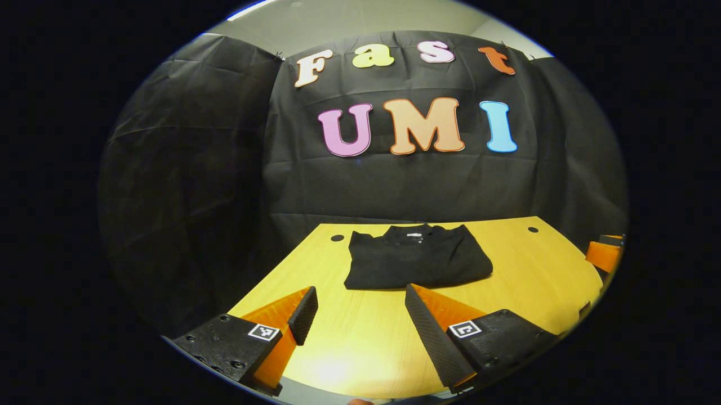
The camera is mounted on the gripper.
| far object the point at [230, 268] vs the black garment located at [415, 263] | The point at [230, 268]. |
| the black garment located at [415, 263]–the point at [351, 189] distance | 57.2 centimetres. |
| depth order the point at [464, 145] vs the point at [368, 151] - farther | The point at [368, 151]. |
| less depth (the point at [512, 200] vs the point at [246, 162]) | The point at [512, 200]. |
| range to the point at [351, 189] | 88.6 centimetres. |
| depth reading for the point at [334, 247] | 56.9 centimetres. |
